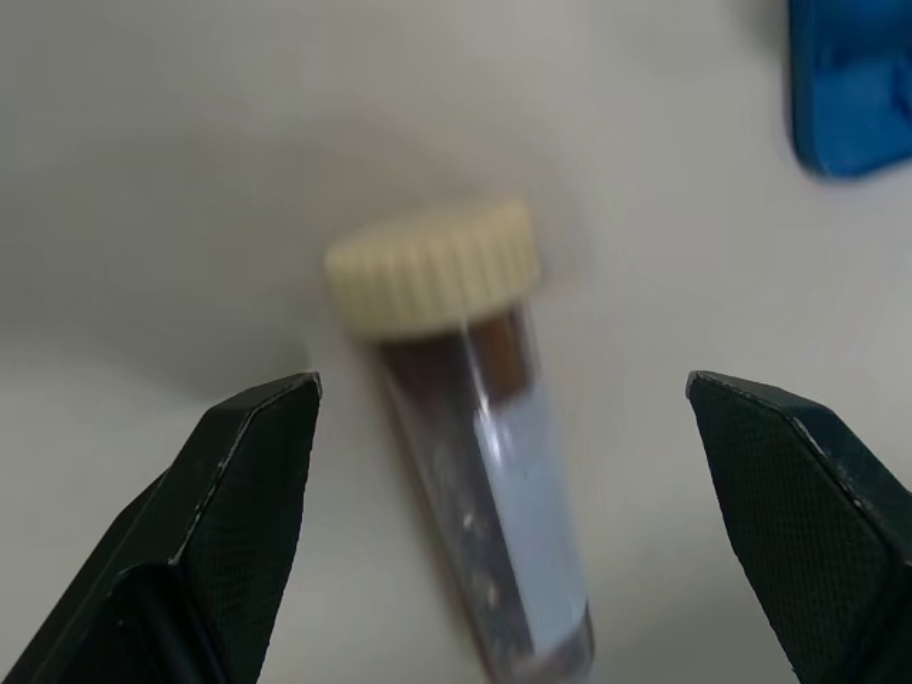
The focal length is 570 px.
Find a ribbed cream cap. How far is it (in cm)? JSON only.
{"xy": [429, 271], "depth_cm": 9.0}
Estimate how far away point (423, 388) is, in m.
0.10
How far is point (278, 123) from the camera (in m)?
0.10
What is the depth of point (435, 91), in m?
0.10
